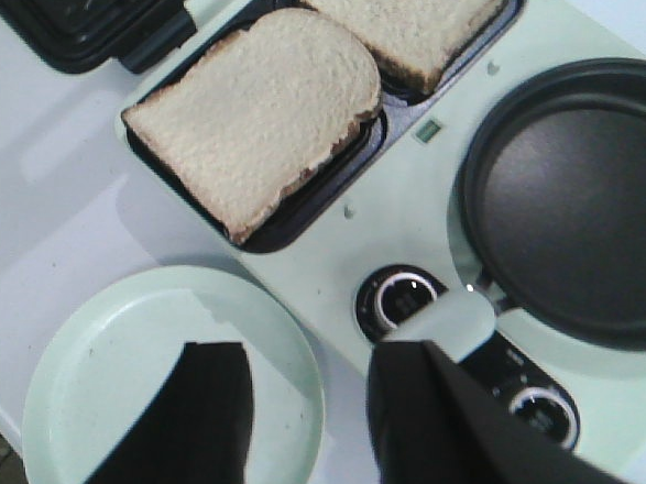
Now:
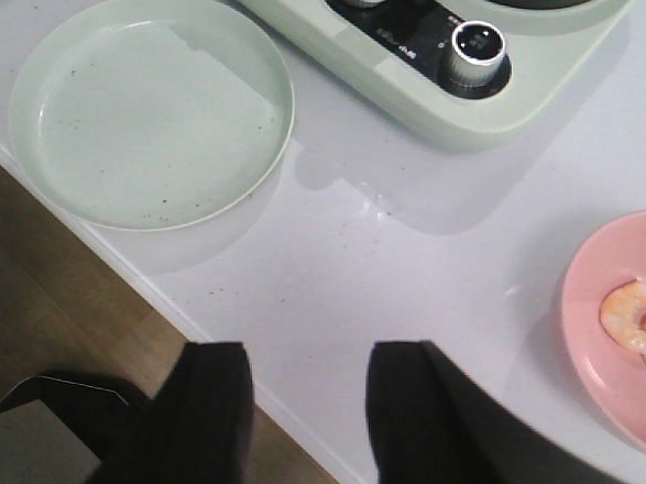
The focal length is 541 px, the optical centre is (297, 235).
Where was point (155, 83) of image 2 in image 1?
hidden
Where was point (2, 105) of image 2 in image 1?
[22, 388]
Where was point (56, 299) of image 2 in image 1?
hidden
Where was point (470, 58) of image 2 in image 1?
hidden
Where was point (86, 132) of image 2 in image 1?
[105, 431]
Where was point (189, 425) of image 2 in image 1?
on the gripper
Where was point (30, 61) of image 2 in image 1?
[46, 357]
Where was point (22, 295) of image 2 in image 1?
hidden
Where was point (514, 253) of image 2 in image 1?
out of view
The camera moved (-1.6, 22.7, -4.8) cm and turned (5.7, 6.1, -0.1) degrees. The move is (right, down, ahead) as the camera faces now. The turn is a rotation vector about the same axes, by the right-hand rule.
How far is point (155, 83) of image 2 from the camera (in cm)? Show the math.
Match in image 1: hidden, so can't triangulate
Estimated depth ≈ 38.5 cm
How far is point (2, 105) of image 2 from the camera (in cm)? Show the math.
Match in image 1: (22, 388)
Lens distortion: small
Without the rotation = (22, 388) rotated by (-5.7, -6.1, 0.1) degrees = (-67, 460)
Shift in y = 460 - 105 = 355 px
Pixels from centre = 460 - 235 = 225 px
Depth = (focal length * move down - pixels from centre * move ahead) / shift = (541 * 22.7 - 225 * (-4.8)) / 355 = (12280.7 - (-1080)) / 355 = 13360.7 / 355 = 37.6 cm
